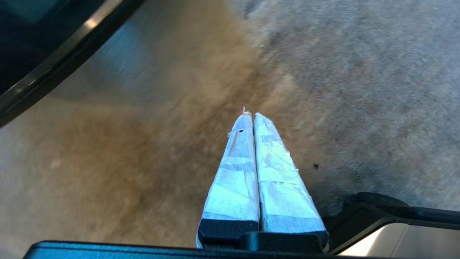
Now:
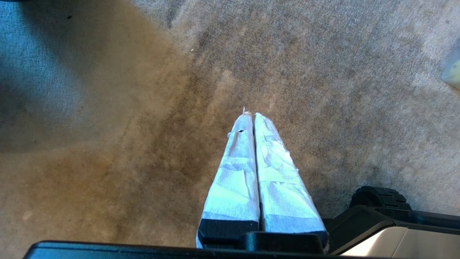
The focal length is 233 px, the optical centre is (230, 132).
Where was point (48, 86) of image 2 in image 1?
[112, 42]
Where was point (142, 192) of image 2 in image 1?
[174, 170]
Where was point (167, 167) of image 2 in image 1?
[206, 152]
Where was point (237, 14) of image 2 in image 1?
[313, 24]
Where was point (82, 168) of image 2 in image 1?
[122, 131]
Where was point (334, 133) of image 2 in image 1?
[374, 162]
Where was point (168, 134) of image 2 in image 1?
[216, 121]
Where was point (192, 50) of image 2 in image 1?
[261, 46]
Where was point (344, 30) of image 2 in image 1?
[410, 66]
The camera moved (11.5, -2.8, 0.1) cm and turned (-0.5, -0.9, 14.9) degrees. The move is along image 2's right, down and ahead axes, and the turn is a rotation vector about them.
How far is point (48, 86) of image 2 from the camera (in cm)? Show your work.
Match in image 1: (112, 42)
Lens distortion: small
Corrected for the turn = (112, 42) rotated by (0.5, 0.9, -14.9) degrees = (97, 73)
Parallax in x = 97 - 48 = 49 px
Pixels from centre = 97 - 230 = -133 px
Depth = (focal length * move right - pixels from centre * move ahead) / parallax = (233 * 11.5 - (-133) * 0.1) / 49 = (2679.5 - (-13.3)) / 49 = 2692.8 / 49 = 55.0 cm
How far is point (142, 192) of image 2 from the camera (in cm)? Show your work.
Match in image 1: (174, 170)
Lens distortion: small
Corrected for the turn = (174, 170) rotated by (0.5, 0.9, -14.9) degrees = (189, 180)
Parallax in x = 189 - 142 = 47 px
Pixels from centre = 189 - 230 = -41 px
Depth = (focal length * move right - pixels from centre * move ahead) / parallax = (233 * 11.5 - (-41) * 0.1) / 47 = (2679.5 - (-4.1)) / 47 = 2683.6 / 47 = 57.1 cm
